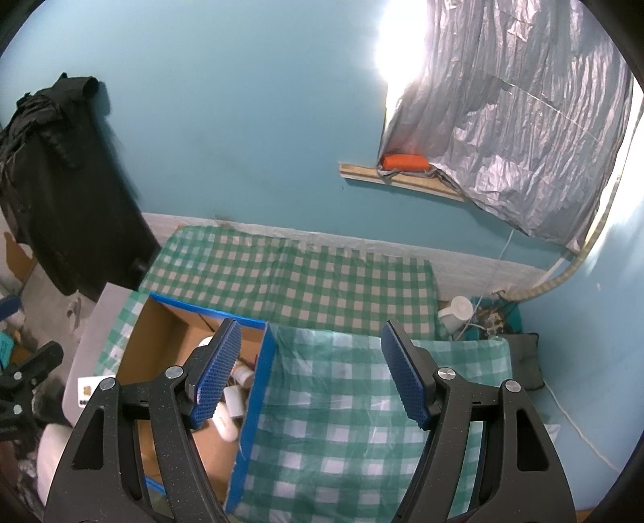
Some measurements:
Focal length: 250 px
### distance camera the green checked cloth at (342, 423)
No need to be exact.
The green checked cloth at (342, 423) appears at a camera distance of 13 inches.

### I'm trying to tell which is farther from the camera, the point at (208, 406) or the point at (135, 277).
In this photo, of the point at (208, 406) and the point at (135, 277), the more distant one is the point at (135, 277).

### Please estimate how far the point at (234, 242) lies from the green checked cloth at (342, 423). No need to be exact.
The segment joining the point at (234, 242) and the green checked cloth at (342, 423) has a length of 33 inches.

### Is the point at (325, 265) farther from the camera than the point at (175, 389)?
Yep.

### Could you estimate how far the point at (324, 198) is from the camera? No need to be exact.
Along the camera's viewing axis, the point at (324, 198) is 33 inches out.

